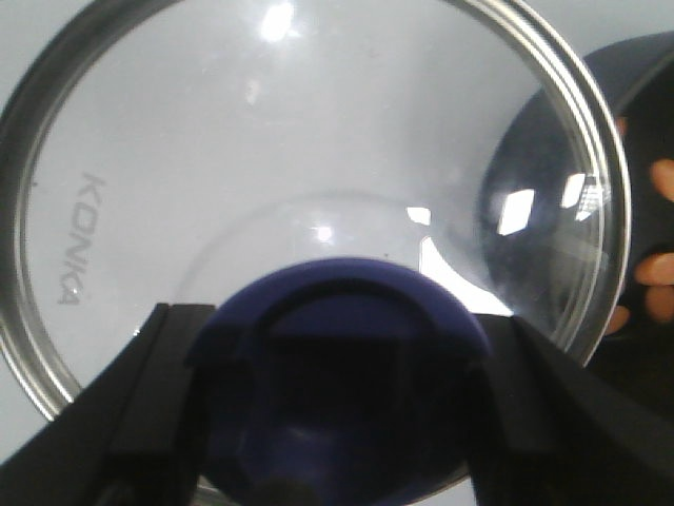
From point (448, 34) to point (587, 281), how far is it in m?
0.14

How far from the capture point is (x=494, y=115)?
0.26 m

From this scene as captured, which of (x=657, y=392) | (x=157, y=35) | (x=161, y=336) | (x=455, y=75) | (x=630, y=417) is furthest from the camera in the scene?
(x=657, y=392)

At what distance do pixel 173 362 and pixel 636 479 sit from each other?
0.07 metres

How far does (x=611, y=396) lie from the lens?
8.0 centimetres

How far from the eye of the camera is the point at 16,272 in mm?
146

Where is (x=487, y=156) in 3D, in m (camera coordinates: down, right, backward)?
(-0.037, 0.075, -0.259)

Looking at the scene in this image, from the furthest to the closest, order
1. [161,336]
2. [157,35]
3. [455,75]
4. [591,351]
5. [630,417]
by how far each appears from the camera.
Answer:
[455,75] > [157,35] > [591,351] > [161,336] > [630,417]

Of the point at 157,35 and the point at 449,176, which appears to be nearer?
the point at 157,35

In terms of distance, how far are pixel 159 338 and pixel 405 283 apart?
4.6cm

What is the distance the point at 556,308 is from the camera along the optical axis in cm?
17.3

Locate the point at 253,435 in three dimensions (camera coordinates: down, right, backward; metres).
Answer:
(0.037, -0.015, -0.093)

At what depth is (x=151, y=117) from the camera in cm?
23.5

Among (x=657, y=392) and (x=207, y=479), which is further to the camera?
(x=657, y=392)

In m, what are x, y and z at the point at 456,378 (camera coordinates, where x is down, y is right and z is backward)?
(0.027, 0.021, -0.094)

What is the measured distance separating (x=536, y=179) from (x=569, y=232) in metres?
0.05

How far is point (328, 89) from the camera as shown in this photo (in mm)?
242

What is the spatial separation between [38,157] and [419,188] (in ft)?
0.55

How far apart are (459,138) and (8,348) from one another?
8.00 inches

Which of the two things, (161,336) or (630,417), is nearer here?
(630,417)

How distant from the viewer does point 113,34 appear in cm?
14.6

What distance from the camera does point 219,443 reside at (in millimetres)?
92

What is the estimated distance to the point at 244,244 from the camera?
0.832 feet
